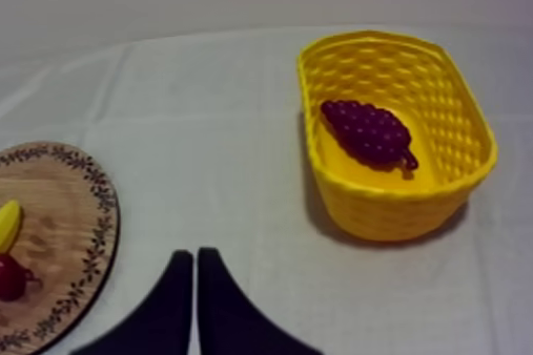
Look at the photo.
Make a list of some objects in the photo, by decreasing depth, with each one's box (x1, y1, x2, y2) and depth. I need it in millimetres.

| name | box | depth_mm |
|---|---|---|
| purple toy grapes | [321, 101, 418, 170] | 406 |
| yellow basket | [298, 30, 497, 242] | 374 |

